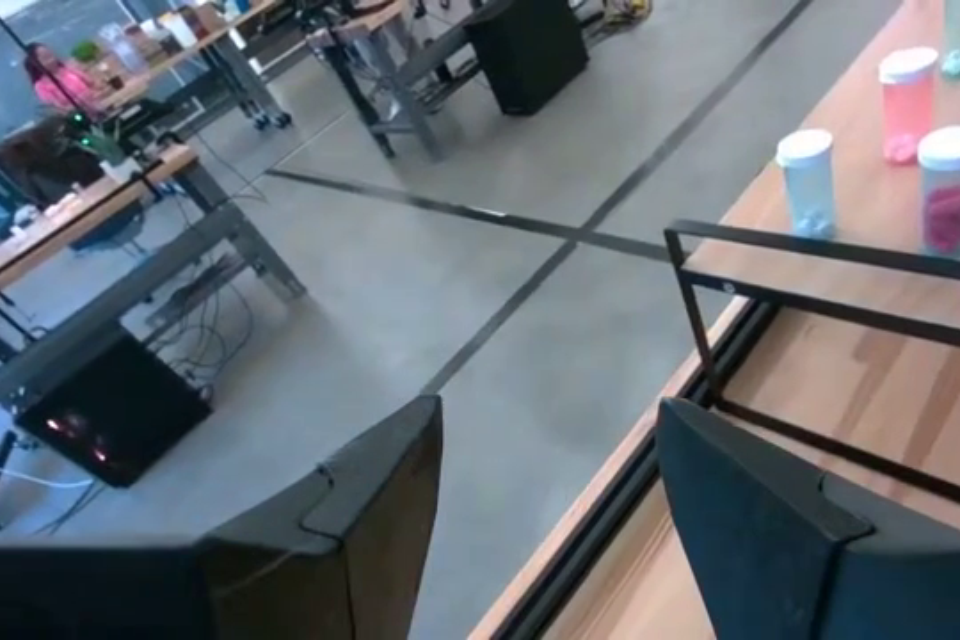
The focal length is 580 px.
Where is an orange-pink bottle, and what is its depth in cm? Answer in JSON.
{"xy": [909, 63], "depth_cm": 31.2}
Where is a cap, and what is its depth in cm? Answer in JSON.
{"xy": [953, 148], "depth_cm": 25.1}
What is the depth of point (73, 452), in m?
2.243
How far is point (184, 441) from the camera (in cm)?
240.9
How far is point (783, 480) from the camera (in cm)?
7.3
